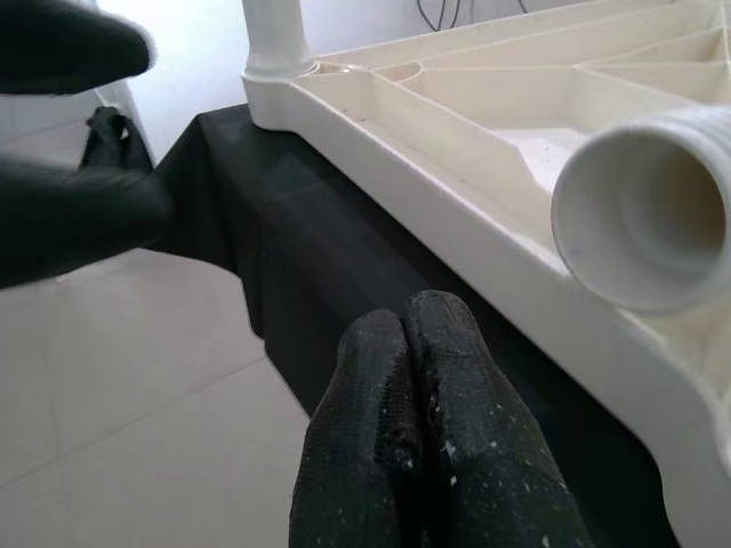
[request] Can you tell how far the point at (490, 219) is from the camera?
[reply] approx. 16.0 cm
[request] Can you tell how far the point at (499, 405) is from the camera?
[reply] approx. 6.2 cm
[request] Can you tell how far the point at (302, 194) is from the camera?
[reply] approx. 25.4 cm
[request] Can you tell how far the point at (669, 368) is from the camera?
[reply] approx. 11.4 cm
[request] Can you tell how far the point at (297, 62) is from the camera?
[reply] approx. 28.4 cm
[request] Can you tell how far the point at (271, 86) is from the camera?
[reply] approx. 28.1 cm
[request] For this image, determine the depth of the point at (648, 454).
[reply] approx. 13.0 cm
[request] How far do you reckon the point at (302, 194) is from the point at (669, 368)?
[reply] approx. 18.9 cm
